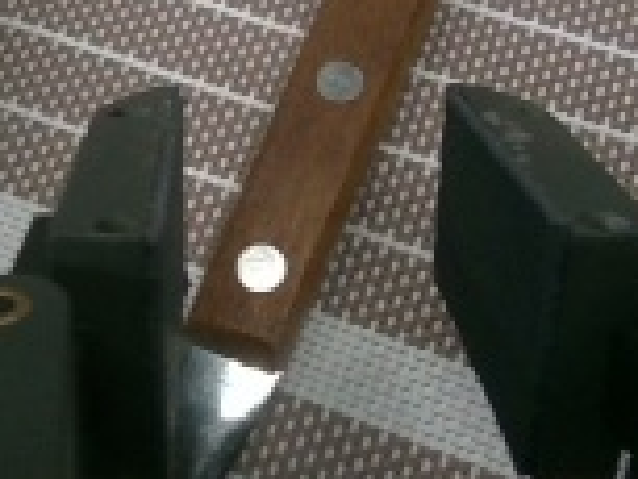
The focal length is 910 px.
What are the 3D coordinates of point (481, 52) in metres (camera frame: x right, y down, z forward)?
(0.023, -0.027, 0.132)

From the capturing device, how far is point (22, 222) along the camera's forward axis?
123 mm

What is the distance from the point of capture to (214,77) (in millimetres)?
130

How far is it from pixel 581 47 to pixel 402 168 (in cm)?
3.2

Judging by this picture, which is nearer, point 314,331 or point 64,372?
point 64,372

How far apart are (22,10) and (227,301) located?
5.9 cm

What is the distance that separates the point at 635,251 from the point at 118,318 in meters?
0.042

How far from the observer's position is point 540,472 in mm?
84

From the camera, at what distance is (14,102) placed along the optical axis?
0.422ft

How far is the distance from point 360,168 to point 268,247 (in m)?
0.017

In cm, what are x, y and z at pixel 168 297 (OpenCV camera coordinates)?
(-1.3, 0.5, 7.8)

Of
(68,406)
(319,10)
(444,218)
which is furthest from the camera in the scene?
(319,10)

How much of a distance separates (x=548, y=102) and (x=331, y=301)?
0.139 feet

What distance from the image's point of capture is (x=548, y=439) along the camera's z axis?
0.082 m

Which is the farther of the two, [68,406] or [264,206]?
[264,206]

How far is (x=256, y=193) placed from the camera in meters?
0.114

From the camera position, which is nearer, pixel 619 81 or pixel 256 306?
pixel 256 306

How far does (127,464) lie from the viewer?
79 millimetres

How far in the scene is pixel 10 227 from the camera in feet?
0.403

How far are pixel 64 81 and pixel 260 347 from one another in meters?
0.051

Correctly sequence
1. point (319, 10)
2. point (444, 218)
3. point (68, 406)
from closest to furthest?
1. point (68, 406)
2. point (444, 218)
3. point (319, 10)

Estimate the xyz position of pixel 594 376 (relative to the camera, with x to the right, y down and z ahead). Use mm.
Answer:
(23, 12, 80)

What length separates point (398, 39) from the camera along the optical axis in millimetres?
121
